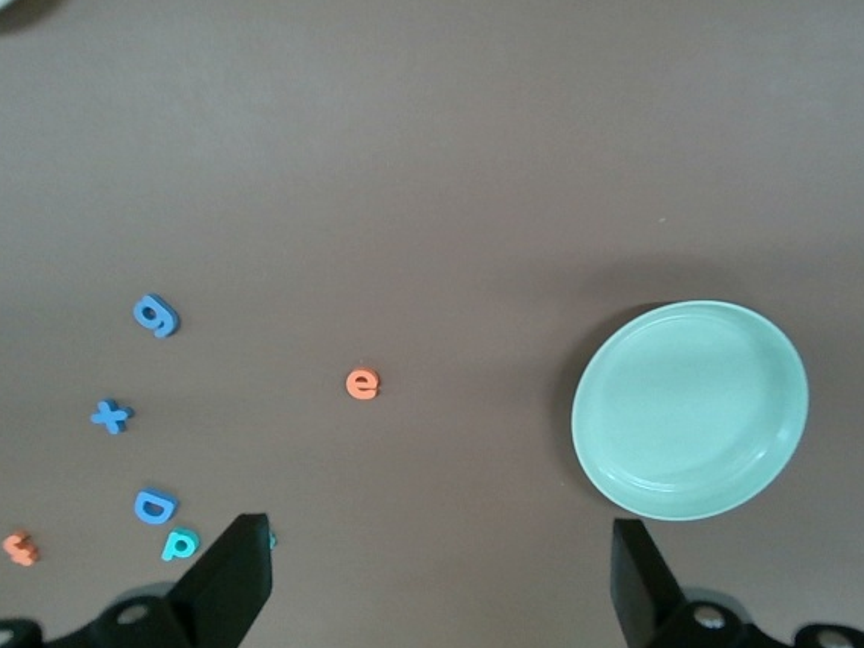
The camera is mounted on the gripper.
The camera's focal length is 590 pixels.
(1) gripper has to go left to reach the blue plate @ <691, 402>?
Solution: No.
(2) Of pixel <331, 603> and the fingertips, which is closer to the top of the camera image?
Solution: The fingertips.
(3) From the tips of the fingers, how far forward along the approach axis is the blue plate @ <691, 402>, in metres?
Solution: 0.334
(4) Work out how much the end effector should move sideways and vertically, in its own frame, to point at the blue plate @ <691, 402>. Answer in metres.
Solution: right by 0.191, then down by 0.052
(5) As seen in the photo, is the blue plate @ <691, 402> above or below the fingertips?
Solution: Above.
